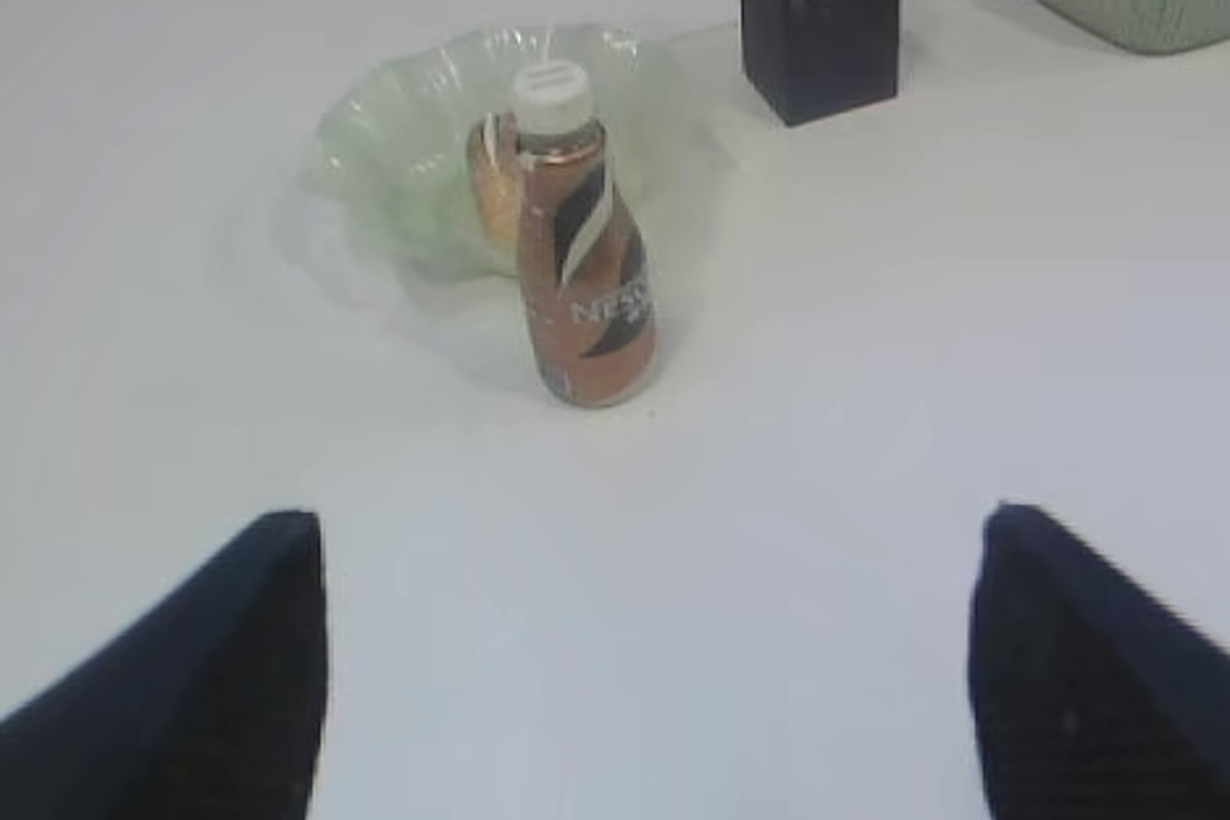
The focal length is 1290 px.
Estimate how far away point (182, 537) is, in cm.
56.2
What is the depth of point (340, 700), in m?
0.488
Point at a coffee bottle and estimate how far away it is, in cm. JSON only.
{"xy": [576, 248], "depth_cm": 53.4}
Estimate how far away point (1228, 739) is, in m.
0.081
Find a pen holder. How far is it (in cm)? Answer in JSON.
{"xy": [821, 14], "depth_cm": 71.2}
